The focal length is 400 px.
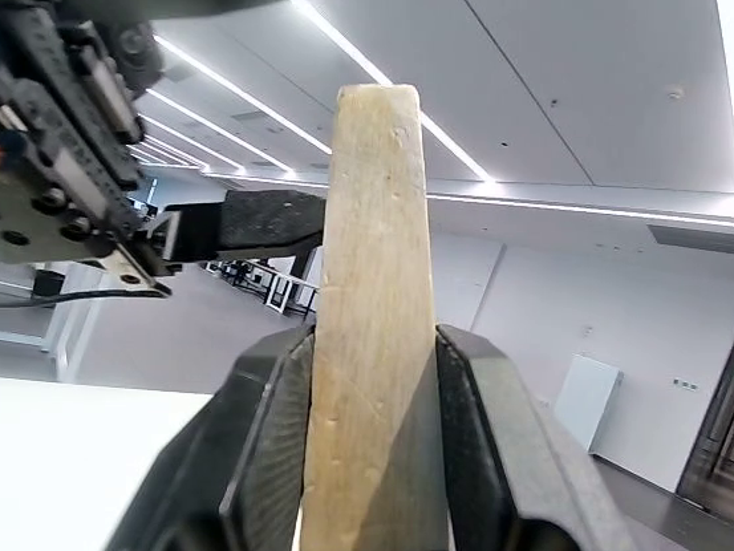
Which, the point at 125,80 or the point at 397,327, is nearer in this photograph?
the point at 397,327

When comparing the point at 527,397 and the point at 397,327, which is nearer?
the point at 527,397

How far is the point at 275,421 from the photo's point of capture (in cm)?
6.6

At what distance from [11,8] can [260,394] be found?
129 millimetres

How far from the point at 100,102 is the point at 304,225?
0.260 ft

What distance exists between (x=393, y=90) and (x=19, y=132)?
0.337 feet

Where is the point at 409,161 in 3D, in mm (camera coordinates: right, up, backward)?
(12, 32, -115)

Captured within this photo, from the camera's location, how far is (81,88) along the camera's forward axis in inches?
5.53

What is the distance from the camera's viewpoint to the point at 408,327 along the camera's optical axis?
9.2cm

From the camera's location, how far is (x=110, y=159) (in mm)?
148

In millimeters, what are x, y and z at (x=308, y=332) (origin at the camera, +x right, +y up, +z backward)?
(-13, -13, -92)

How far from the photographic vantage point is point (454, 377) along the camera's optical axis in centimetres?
7.7

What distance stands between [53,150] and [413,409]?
125 millimetres

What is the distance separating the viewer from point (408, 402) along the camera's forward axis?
84 millimetres

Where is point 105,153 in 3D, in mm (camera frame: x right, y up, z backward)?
(-90, 42, -146)

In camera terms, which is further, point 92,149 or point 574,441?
point 92,149

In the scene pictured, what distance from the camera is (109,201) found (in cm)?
15.0

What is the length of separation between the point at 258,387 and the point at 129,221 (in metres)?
0.12

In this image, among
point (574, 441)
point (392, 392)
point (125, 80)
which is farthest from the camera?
point (125, 80)

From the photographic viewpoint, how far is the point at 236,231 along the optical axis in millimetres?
166

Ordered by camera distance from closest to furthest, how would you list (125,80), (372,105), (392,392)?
(392,392) < (372,105) < (125,80)

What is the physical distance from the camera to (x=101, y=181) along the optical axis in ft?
0.47
